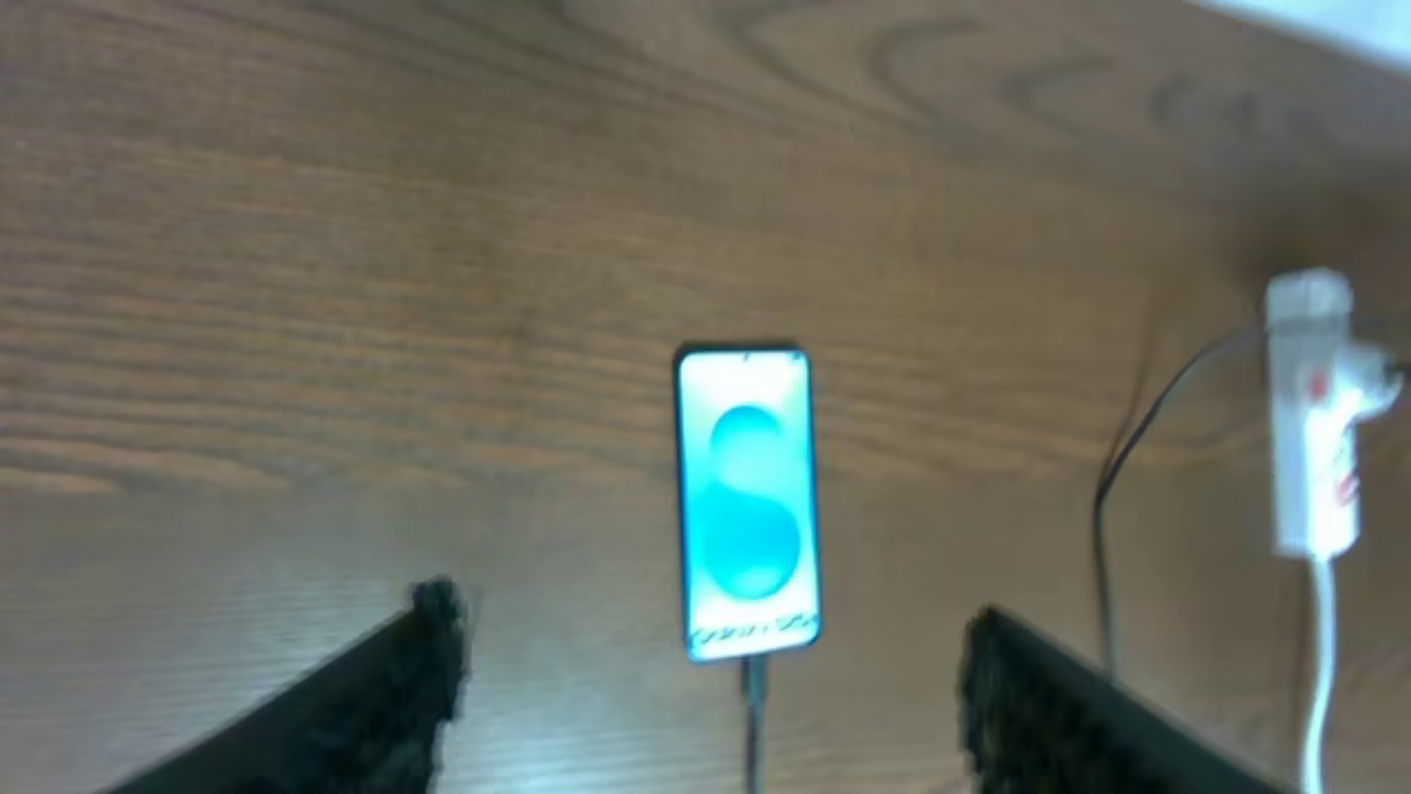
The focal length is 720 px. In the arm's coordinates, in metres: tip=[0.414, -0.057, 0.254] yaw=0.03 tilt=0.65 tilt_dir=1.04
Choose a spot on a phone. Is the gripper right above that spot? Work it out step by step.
Phone: at (752, 576)
Where the gripper would land: (498, 509)
Error right in the picture: about 0.128 m
Error up in the picture: about -0.036 m
Picture right, in the arm's axes = (cos(yaw), sin(yaw)) = (cos(0.03), sin(0.03)) = (1.000, 0.030)
Picture up, in the arm's axes = (-sin(yaw), cos(yaw)) = (-0.030, 1.000)
Move = error right * picture right + error up * picture up = 0.128 * (1.000, 0.030) + (-0.036) * (-0.030, 1.000) = (0.129, -0.032) m
New position = tip + move = (0.414, -0.057) + (0.129, -0.032) = (0.543, -0.089) m
Length of the move = sqrt(0.129^2 + (-0.032)^2) = 0.133 m
Lined up (within 0.02 m)? 0.133 >= 0.02, so no
